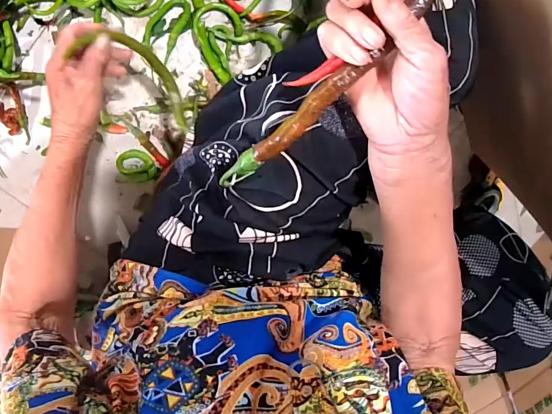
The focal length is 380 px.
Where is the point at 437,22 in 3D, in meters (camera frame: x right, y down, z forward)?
(0.136, -0.135, 0.252)

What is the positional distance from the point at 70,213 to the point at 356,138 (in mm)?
286

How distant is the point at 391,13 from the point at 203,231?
221mm

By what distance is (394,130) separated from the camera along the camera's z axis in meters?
0.244

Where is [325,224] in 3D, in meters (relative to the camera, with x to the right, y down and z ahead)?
(0.045, 0.015, 0.339)

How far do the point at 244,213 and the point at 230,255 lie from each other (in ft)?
0.135

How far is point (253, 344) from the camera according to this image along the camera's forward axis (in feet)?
0.821

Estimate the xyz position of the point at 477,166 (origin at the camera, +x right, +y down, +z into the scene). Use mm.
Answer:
(443, -73, 727)

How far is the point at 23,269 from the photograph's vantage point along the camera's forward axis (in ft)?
0.998

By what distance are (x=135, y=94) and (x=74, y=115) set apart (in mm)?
207

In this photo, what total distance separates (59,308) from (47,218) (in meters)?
0.094

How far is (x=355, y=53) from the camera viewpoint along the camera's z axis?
218mm

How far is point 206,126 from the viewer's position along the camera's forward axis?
1.273 ft

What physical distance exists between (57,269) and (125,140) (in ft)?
0.924

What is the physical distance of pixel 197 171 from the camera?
1.077 feet

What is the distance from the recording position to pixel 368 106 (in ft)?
0.805

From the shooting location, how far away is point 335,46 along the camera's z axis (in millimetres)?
222

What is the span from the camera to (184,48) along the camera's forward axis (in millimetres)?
482
